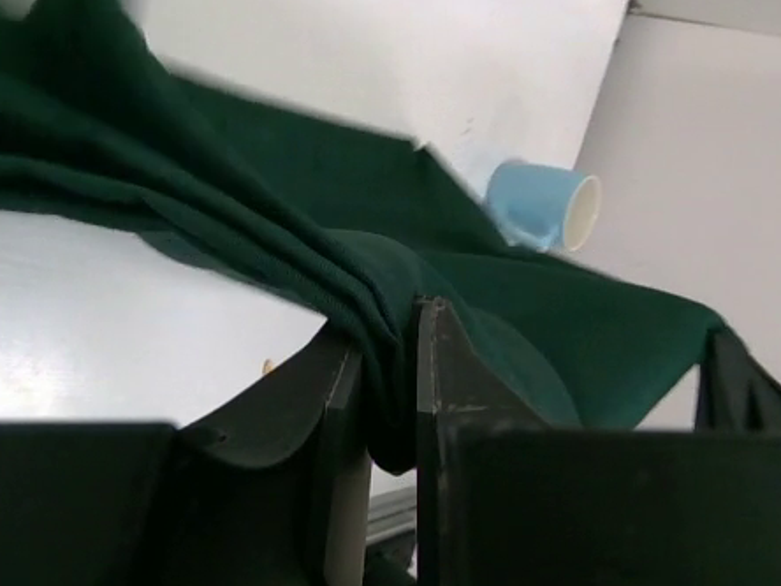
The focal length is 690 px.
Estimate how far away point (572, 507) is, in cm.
3.2
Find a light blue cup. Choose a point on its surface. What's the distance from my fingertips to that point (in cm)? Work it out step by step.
Where the fingertips would meet: at (395, 309), depth: about 14.9 cm
Light blue cup: at (542, 205), depth: about 71.5 cm
Forward = object depth - fingertip depth = 71.5 - 14.9 = 56.6 cm
Right of the fingertips: about 12.9 cm
Down from the fingertips: about -4.4 cm
Total distance = sqrt(forward^2 + right^2 + down^2) = sqrt(56.6^2 + 12.9^2 + (-4.4)^2) = 58.2 cm
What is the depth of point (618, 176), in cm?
99.0
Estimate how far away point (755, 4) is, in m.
0.85
